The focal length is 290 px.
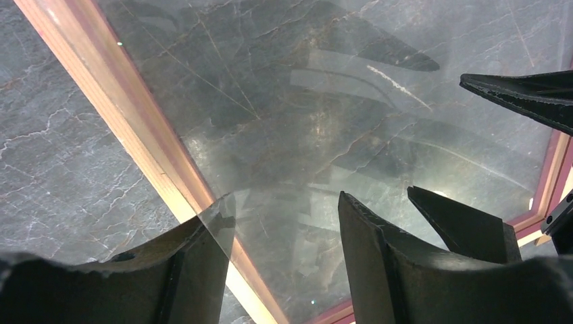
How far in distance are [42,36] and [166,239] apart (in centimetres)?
11.1

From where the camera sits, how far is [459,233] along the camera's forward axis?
19.9cm

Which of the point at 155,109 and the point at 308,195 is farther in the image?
the point at 308,195

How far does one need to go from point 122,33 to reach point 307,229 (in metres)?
0.179

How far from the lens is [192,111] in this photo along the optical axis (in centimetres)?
16.4

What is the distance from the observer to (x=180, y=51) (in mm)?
147

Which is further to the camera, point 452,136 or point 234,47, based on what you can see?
point 452,136

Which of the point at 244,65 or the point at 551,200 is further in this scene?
the point at 551,200

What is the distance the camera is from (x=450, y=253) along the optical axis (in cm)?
7.7

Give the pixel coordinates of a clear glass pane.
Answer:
[304,101]

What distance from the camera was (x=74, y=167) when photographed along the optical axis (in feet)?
0.526

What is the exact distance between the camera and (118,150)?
16.3 cm

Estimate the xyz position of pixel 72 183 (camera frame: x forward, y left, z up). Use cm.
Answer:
(16.4, 12.4, -1.2)

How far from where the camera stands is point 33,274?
1.41 inches

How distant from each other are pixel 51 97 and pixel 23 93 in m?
0.010

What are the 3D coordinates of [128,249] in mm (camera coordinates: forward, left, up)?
(197, 111, -58)

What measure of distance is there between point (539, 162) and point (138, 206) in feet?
1.173

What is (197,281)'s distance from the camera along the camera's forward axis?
8.7cm
